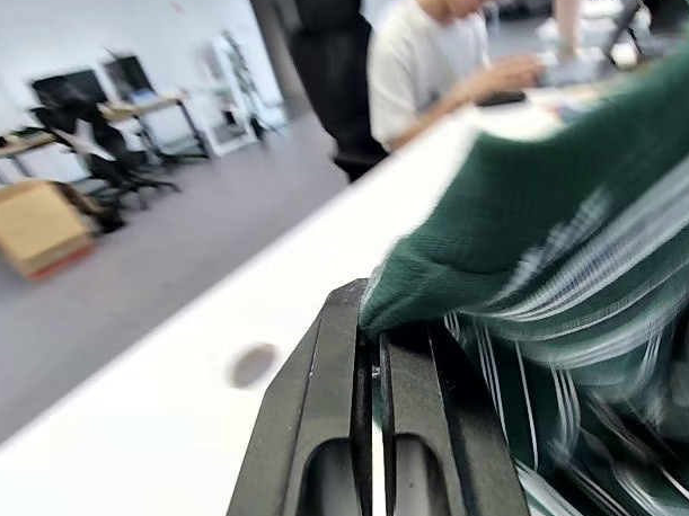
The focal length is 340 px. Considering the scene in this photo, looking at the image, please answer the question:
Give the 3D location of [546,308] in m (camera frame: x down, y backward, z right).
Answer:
(0.011, -0.072, 0.043)

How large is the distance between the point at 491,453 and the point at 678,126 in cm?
6.0

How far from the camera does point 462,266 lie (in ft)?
0.20

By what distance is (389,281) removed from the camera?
0.211ft

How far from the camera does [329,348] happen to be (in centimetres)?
6.5

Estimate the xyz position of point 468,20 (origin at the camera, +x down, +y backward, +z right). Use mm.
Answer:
(-616, -911, 322)

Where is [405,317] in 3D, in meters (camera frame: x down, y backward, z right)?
(0.012, -0.066, 0.012)

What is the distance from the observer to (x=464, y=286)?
62 mm

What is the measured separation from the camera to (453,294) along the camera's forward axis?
0.06 meters

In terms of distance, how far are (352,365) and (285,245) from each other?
16.81 inches

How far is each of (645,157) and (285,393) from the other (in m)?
0.07

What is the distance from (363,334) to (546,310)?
3.9cm

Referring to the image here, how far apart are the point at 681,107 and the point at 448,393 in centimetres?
5.9

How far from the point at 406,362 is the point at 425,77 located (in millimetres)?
995

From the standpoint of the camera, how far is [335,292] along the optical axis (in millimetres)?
82

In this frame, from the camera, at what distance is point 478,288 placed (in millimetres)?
63

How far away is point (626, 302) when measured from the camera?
72 millimetres

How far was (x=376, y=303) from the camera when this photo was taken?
2.64 inches
